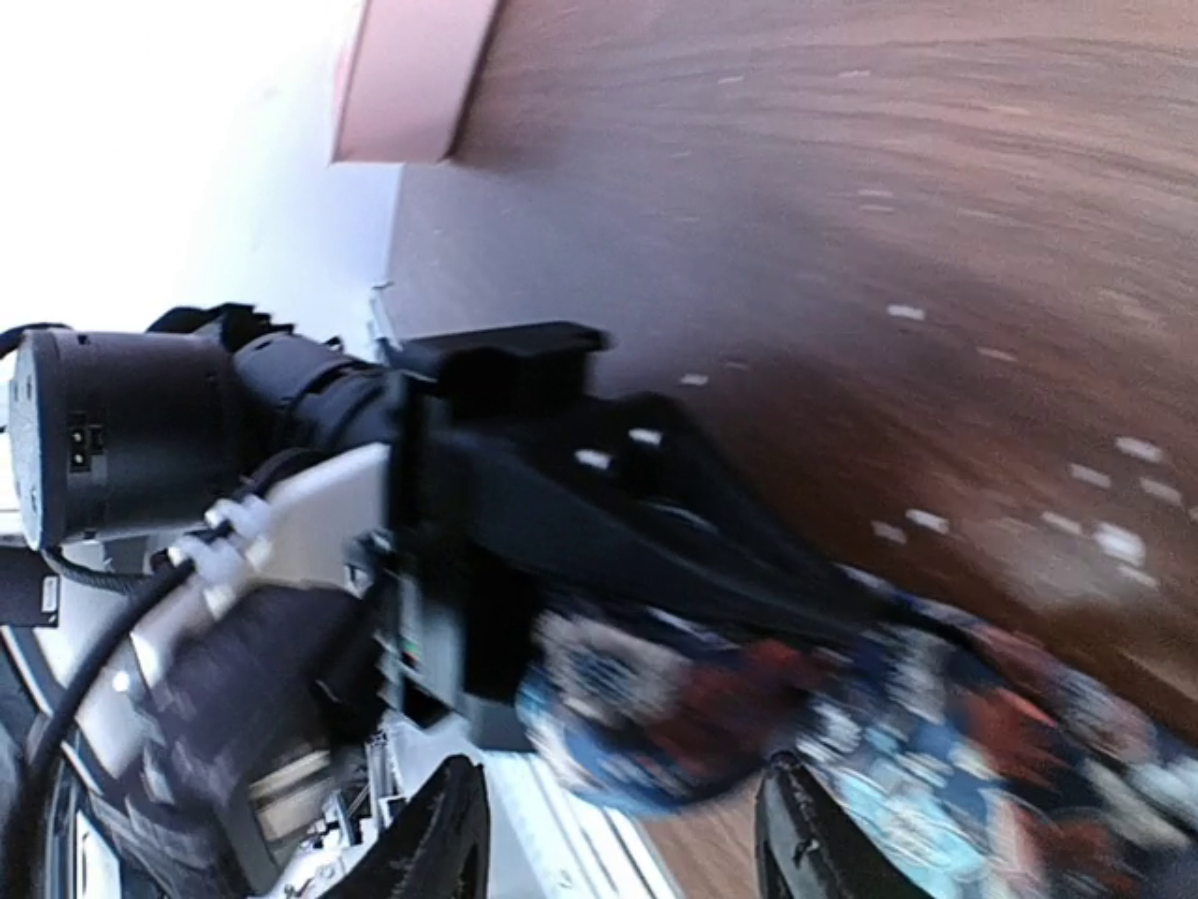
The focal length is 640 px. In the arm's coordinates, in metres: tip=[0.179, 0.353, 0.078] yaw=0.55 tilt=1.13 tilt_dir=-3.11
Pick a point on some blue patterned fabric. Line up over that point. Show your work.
Blue patterned fabric: pixel (993, 768)
Spot straight below the gripper: (618, 786)
Gap right in the image ≈ 0.033 m
Gap up in the image ≈ -0.006 m, ignoring height (the point only appears above the landing spot because of the viewpoint)
Image right, in the arm's axes = (cos(yaw), sin(yaw)) = (cos(0.55), sin(0.55)) = (0.853, 0.523)
Image up, in the arm's axes = (-sin(yaw), cos(yaw)) = (-0.523, 0.853)
Move = gap right × image right + gap up × image up = 0.033 × (0.853, 0.523) + (-0.006) × (-0.523, 0.853) = (0.031, 0.012) m
New position = tip + move = (0.179, 0.353) + (0.031, 0.012) = (0.210, 0.365) m
Distance to move = √(0.031² + 0.012²) = 0.033 m
Lined up before moving (within 0.02 m)? 0.033 ≥ 0.02, so no
